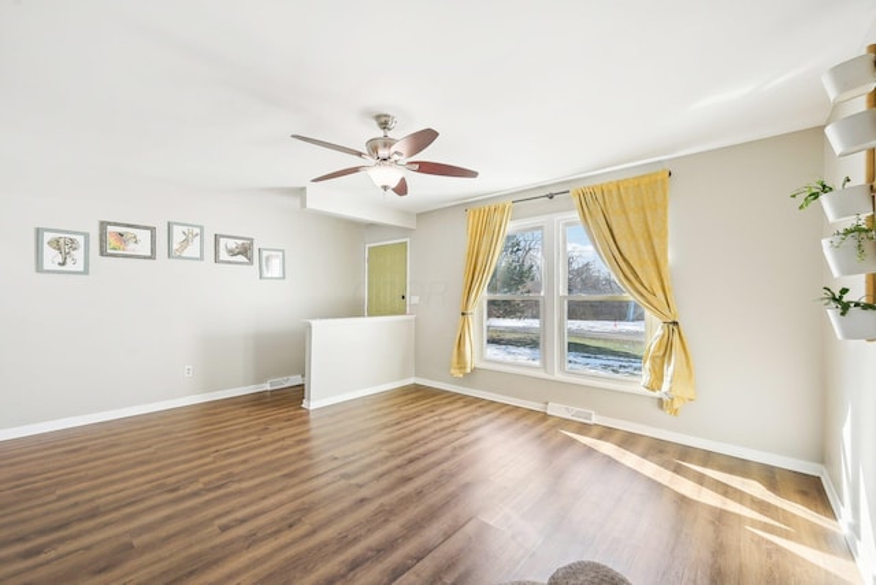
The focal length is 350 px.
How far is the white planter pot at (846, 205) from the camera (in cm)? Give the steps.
Edge pixels: (822, 208), (871, 197)
Actual span ≈ 20.0 cm
Span in the image = √((871 − 822)² + (208 − 197)²) = 50 px
Depth = focal length × actual span ÷ span in the image = 350 × 20.0 ÷ 50 = 140.0 cm
